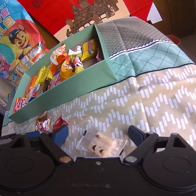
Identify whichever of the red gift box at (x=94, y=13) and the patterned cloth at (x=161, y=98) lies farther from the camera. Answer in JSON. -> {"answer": "red gift box"}
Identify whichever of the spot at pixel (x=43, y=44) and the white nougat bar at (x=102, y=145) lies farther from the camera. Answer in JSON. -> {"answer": "spot at pixel (x=43, y=44)"}
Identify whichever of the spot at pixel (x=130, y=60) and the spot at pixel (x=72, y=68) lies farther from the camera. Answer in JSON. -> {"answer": "spot at pixel (x=72, y=68)"}
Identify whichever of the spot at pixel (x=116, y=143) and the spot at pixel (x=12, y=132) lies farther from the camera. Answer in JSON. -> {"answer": "spot at pixel (x=12, y=132)"}
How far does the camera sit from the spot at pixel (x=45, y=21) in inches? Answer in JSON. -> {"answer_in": 14.5}
